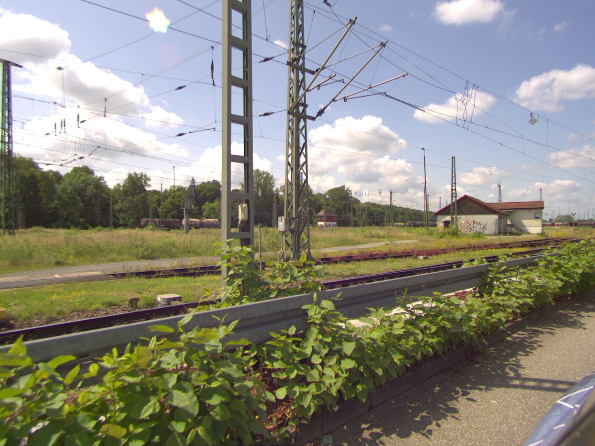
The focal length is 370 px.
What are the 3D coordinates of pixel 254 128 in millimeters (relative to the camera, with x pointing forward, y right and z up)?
(4071, -484, 1007)

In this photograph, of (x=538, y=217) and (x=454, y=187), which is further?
(x=538, y=217)

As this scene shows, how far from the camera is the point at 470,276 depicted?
574 cm

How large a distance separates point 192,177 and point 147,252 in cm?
1789

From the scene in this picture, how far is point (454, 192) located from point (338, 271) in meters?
54.0

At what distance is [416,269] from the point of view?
13.6 metres

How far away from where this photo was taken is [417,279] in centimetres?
1125

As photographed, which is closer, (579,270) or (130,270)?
(579,270)

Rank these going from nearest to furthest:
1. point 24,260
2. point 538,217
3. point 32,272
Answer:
1. point 32,272
2. point 24,260
3. point 538,217

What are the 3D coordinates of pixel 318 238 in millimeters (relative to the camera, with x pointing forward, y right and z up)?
(34356, 1888, -1338)

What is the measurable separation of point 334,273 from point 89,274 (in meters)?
8.72

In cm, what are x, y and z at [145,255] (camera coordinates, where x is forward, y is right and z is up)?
(1911, -809, -166)

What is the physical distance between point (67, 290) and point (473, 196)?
211 ft

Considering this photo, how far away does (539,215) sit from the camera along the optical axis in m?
74.8

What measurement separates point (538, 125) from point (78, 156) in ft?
81.6

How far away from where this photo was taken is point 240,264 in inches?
651

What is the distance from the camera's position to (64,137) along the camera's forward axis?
76.2 feet

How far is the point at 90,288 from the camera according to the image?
9.08 m

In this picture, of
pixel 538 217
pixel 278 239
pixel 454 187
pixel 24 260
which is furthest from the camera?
pixel 538 217

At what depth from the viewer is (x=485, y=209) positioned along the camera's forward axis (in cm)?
6193

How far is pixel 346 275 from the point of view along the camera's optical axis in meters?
12.8

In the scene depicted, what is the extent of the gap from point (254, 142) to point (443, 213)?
218 ft

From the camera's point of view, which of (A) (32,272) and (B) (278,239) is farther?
(B) (278,239)
